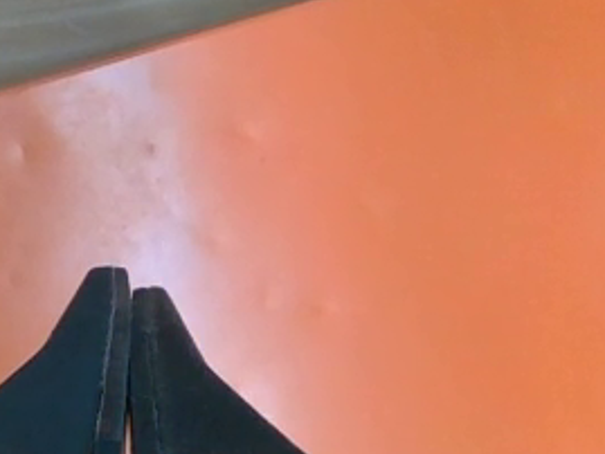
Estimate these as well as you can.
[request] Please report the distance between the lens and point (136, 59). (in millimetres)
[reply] About 232 mm.
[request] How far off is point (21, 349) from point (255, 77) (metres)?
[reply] About 0.089 m.
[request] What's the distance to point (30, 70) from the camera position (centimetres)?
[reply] About 28.6 cm.
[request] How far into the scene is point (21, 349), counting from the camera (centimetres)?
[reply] About 22.2 cm.
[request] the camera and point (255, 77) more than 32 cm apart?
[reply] No.
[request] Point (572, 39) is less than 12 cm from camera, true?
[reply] No.
